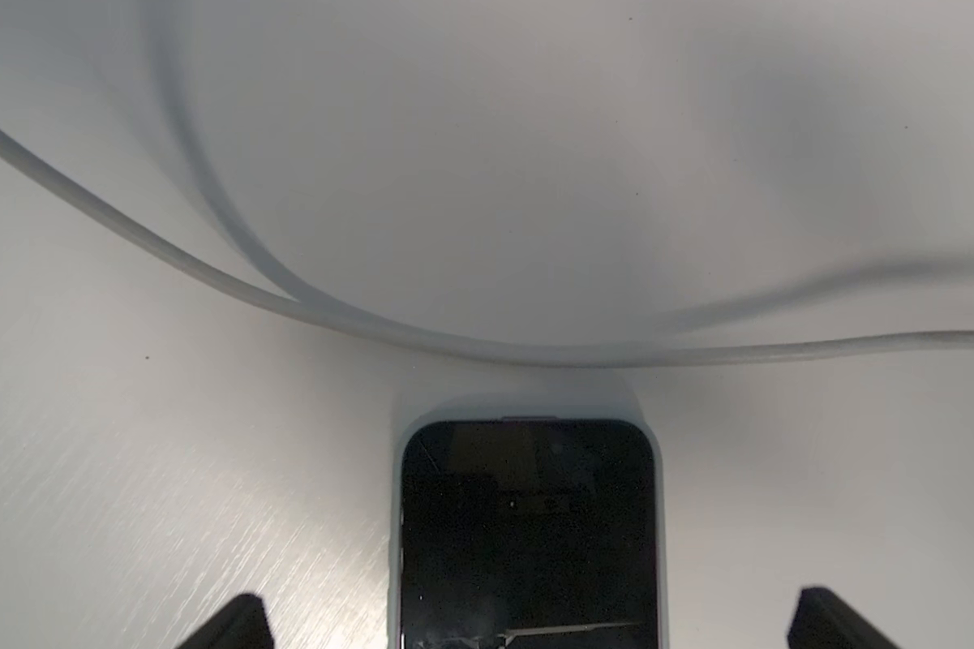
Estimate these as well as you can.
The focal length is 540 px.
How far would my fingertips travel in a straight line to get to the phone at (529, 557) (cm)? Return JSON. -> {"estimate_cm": 5.6}
